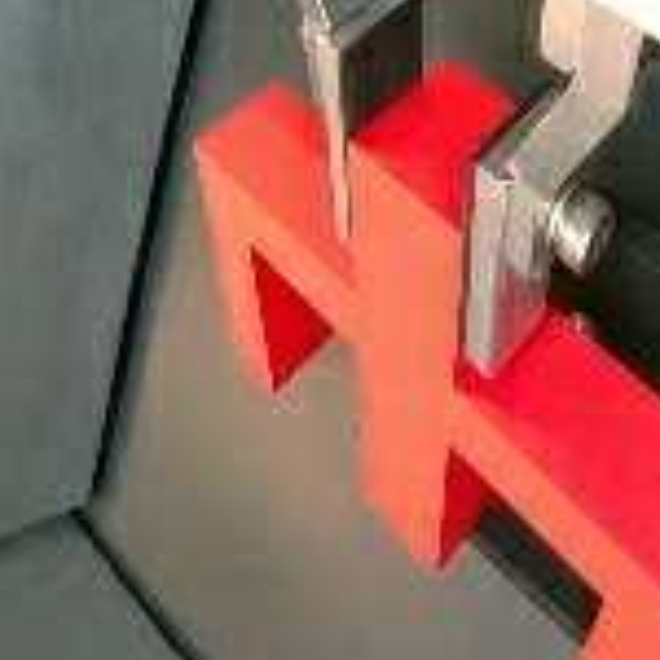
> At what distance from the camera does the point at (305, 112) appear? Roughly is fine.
About 20 centimetres.
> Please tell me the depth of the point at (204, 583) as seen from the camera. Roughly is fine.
About 33 centimetres.
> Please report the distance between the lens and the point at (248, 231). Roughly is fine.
About 19 centimetres.
